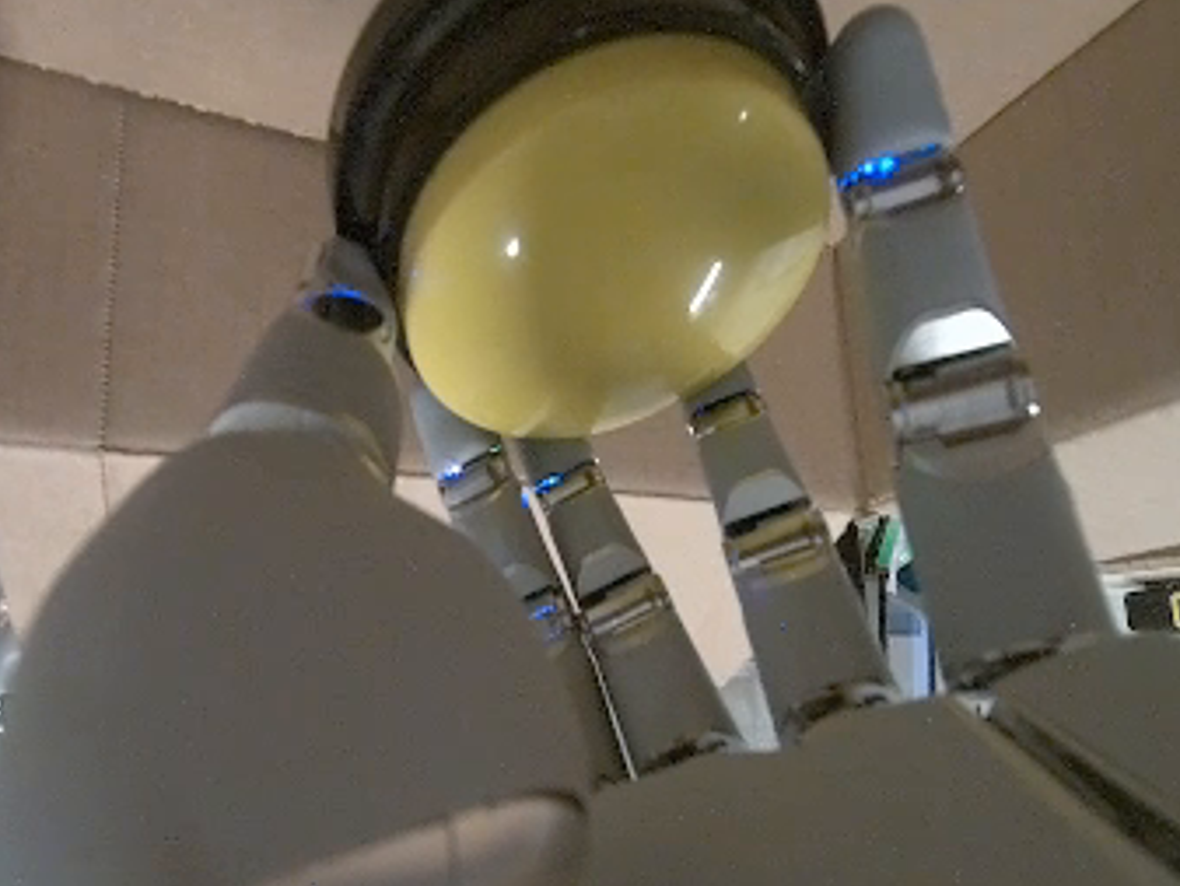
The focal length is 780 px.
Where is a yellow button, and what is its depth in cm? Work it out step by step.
Position in the image: (614, 236)
Edges: (407, 341), (810, 129)
Size in pixels = sqrt((810 - 407)**2 + (341 - 129)**2) = 455 px
Actual size ~ 6.3 cm
Depth = focal length * actual size / size in pixels = 780 * 6.3 / 455 = 10.8 cm
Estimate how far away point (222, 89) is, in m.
0.207
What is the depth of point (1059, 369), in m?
0.209
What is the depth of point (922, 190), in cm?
10.5
